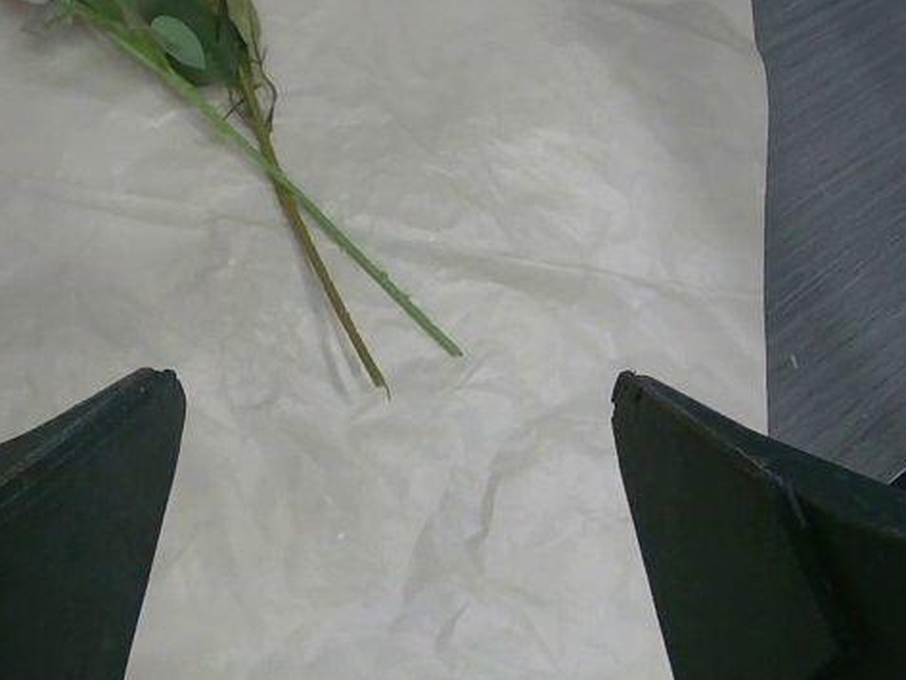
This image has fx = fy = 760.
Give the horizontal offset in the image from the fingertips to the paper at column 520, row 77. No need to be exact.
0.07 meters to the right
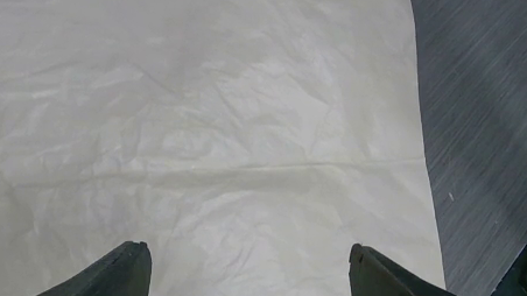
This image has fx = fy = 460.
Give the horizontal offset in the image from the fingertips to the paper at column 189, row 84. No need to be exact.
0.05 meters to the left
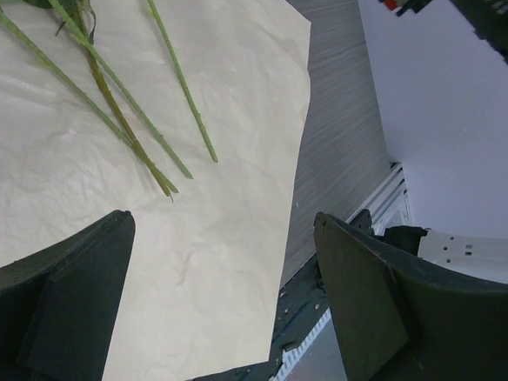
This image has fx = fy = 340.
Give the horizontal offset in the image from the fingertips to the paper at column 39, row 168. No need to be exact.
0.16 meters to the left
